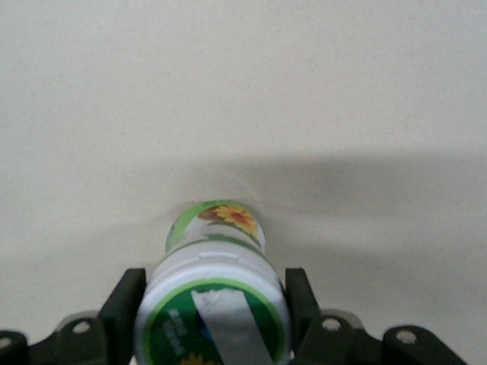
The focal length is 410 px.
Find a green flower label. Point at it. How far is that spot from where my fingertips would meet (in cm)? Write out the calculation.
Where the fingertips would meet: pixel (217, 283), depth ~ 15.5 cm
Green flower label: pixel (215, 332), depth ~ 12.9 cm
Forward = object depth - fingertip depth = 12.9 - 15.5 = -2.6 cm
Right of the fingertips ~ 0.1 cm
Down from the fingertips ~ 0.7 cm
Straight-line distance = sqrt(forward**2 + right**2 + down**2) = sqrt((-2.6)**2 + 0.1**2 + 0.7**2) = 2.7 cm
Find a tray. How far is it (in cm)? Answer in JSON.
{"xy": [356, 75], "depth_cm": 21.2}
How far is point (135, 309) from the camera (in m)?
0.131
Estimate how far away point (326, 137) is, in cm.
21.5
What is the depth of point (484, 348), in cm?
22.9
